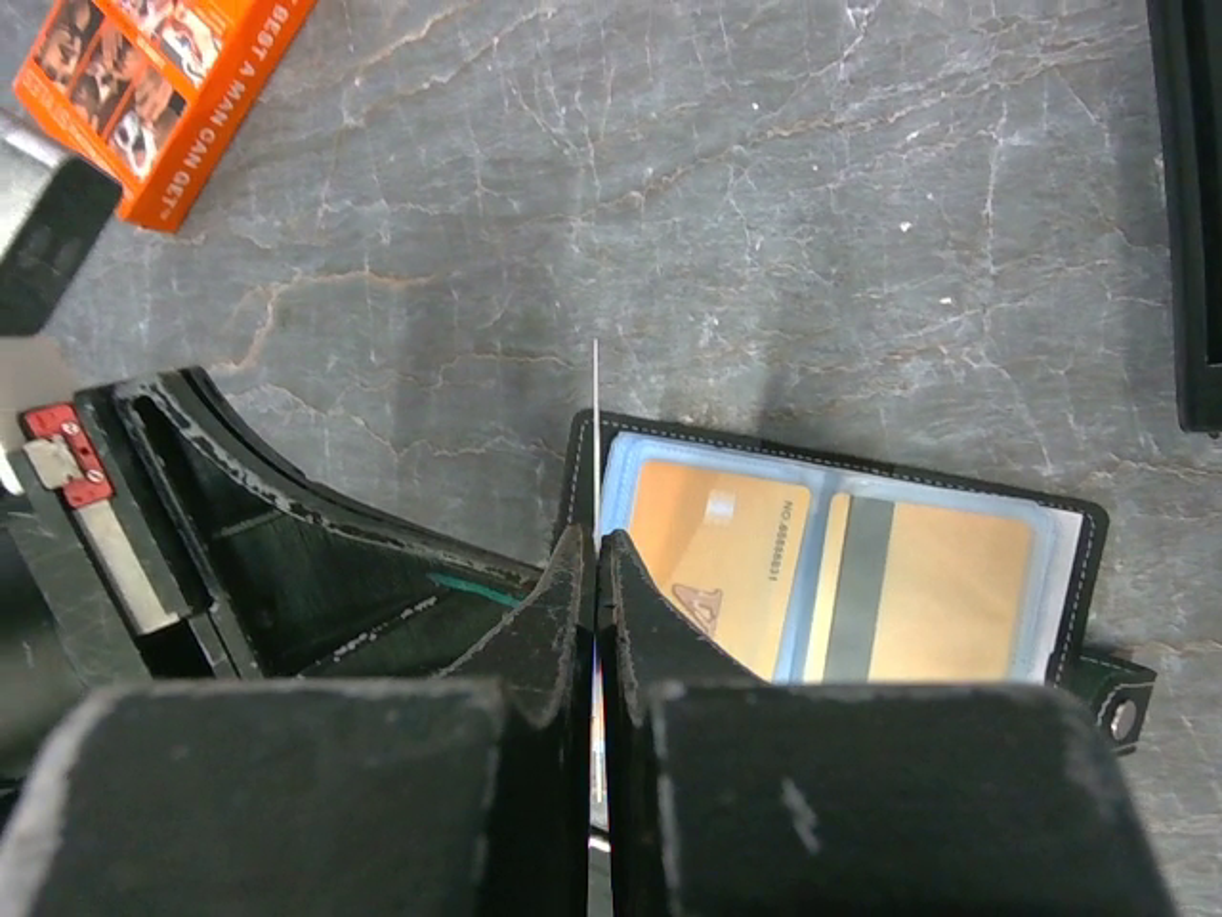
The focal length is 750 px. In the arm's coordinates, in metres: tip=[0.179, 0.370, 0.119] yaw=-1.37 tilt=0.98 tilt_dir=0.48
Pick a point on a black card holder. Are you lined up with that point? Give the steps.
Black card holder: at (1114, 686)
Where the gripper would land if lowered straight down: (713, 525)
Gap right in the image: about 0.107 m
Gap up in the image: about -0.042 m
Image right, in the arm's axes = (cos(yaw), sin(yaw)) = (cos(-1.37), sin(-1.37)) = (0.199, -0.980)
Image up, in the arm's axes = (-sin(yaw), cos(yaw)) = (0.980, 0.199)
Move = gap right * image right + gap up * image up = 0.107 * (0.199, -0.980) + (-0.042) * (0.980, 0.199) = (-0.020, -0.113) m
New position = tip + move = (0.179, 0.370) + (-0.020, -0.113) = (0.159, 0.257) m
Distance to move = sqrt((-0.020)^2 + (-0.113)^2) = 0.115 m
Lined up (within 0.02 m)? 0.115 >= 0.02, so no
